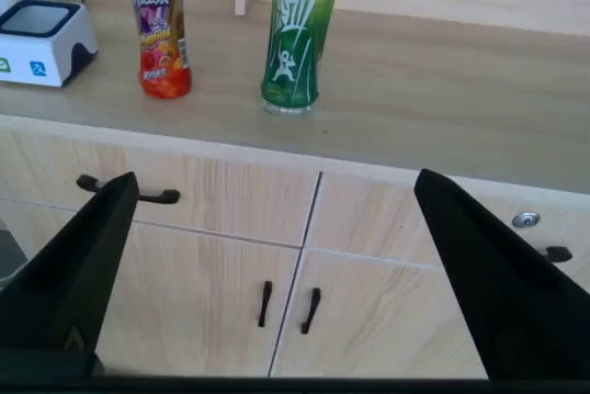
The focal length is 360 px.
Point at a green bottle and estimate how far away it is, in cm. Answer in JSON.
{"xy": [299, 15], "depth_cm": 33.1}
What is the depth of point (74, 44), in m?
0.463
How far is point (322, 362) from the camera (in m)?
0.755
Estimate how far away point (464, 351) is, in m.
0.622
